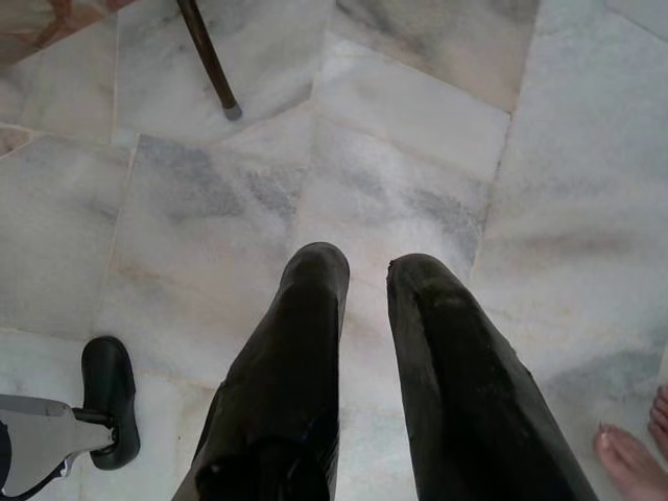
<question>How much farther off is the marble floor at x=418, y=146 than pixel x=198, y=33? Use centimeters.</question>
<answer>14.5</answer>
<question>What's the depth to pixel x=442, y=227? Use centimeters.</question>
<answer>65.4</answer>
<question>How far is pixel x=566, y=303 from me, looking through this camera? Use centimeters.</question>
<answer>65.7</answer>
